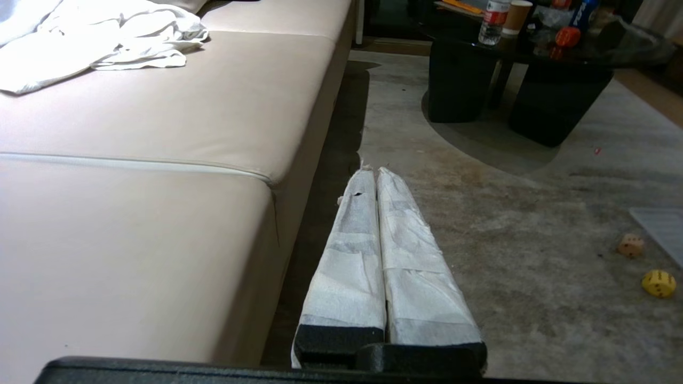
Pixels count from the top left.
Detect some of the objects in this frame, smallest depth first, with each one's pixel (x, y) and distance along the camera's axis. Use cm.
- beige leather sofa: [156, 214]; 44.8 cm
- white cloth: [79, 36]; 83.0 cm
- yellow dice: [658, 283]; 88.8 cm
- wooden dice: [631, 245]; 98.9 cm
- clear plastic bottle: [485, 31]; 106.9 cm
- translucent plastic tray: [665, 225]; 112.1 cm
- black coffee table: [559, 85]; 132.4 cm

